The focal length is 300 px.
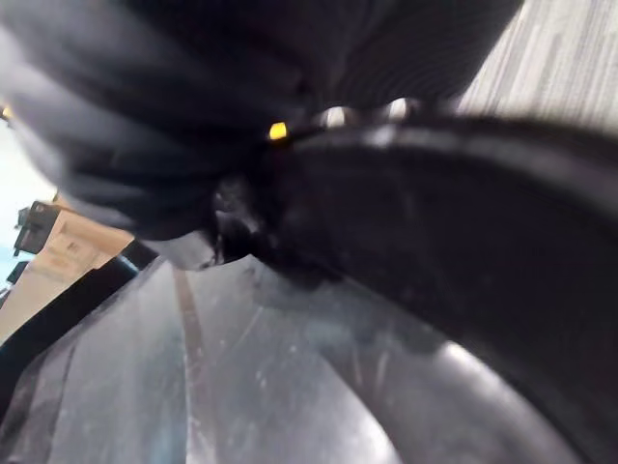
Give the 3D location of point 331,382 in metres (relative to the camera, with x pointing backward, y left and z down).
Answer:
(-0.080, -0.010, 0.036)

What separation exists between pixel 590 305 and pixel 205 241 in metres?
0.077

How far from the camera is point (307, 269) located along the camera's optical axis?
0.104 meters

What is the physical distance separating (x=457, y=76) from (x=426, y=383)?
0.071m

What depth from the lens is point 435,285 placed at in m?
0.066

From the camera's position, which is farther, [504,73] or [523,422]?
[504,73]

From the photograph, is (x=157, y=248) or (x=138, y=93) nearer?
(x=138, y=93)

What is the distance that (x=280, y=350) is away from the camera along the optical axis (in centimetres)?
9.7

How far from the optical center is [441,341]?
0.234 feet

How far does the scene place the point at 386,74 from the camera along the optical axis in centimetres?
6.5

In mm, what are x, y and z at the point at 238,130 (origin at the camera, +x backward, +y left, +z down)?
(-55, 10, -21)

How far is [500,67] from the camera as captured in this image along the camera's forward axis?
0.882 metres

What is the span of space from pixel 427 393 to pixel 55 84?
8.7 centimetres

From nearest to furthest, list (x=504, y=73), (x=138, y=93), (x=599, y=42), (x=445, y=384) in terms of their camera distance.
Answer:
(x=138, y=93), (x=445, y=384), (x=599, y=42), (x=504, y=73)

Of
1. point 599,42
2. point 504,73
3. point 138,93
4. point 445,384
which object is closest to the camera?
point 138,93

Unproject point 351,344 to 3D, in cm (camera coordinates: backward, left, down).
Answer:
(-8.2, -1.5, 2.7)

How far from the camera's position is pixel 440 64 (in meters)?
0.066

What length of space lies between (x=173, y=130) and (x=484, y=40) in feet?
0.232

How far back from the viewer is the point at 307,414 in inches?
3.14

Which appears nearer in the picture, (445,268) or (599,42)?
(445,268)

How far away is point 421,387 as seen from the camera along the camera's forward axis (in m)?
0.068

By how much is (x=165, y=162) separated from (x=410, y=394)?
2.75 inches
